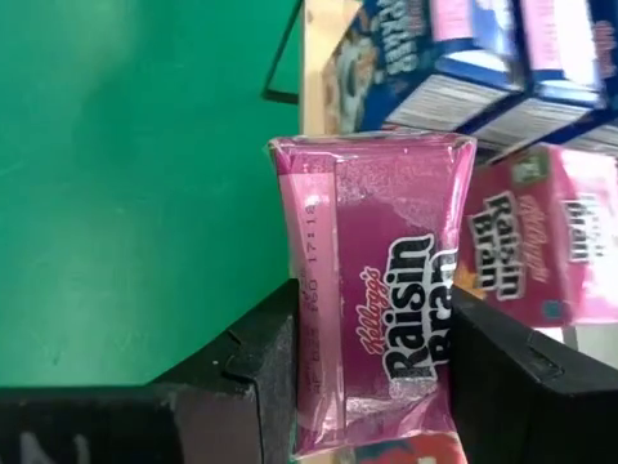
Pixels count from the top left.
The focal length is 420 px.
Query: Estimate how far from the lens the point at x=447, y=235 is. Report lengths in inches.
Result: Approximately 3.3 inches
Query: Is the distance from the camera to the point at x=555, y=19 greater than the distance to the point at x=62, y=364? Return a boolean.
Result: False
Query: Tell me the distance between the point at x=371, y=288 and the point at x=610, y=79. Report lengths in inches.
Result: Approximately 7.8 inches
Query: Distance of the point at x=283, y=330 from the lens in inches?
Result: Approximately 3.1 inches
